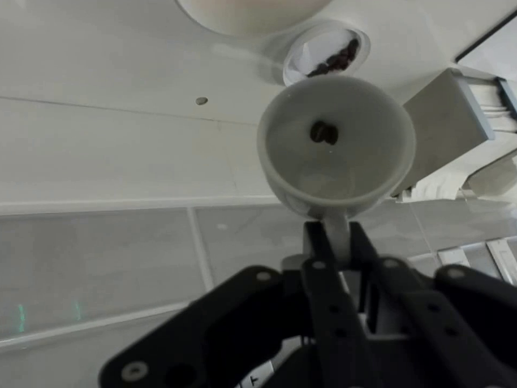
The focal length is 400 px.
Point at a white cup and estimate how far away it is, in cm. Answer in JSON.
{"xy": [331, 179], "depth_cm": 20.2}
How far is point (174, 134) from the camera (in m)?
0.45
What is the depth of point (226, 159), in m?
0.47
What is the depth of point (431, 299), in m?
0.10
